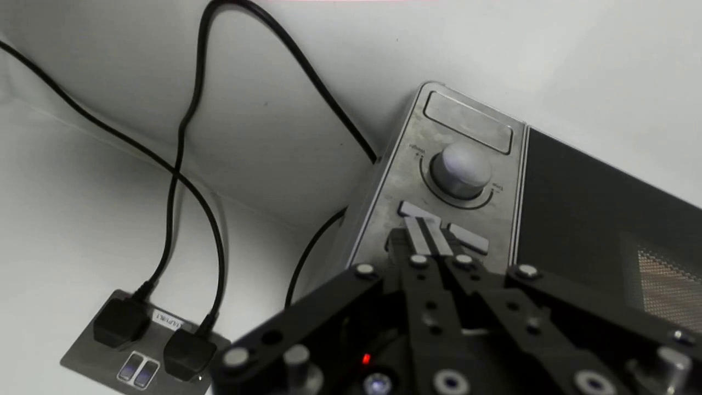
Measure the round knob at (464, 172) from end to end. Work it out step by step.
Actual size ≈ 2.9 cm
Edge pixels: (440, 152), (482, 188)
Size in the image = √((482 - 440)² + (188 - 152)²) = 55 px
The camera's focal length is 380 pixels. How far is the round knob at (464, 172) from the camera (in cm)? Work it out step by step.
Depth = focal length × actual size / size in the image = 380 × 2.9 / 55 = 20.0 cm
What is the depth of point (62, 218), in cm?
44.8
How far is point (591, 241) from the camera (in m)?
0.218
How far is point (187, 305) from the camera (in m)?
0.435
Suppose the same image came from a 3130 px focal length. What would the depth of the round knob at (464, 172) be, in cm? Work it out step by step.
Depth = focal length × actual size / size in the image = 3130 × 2.9 / 55 = 165.0 cm
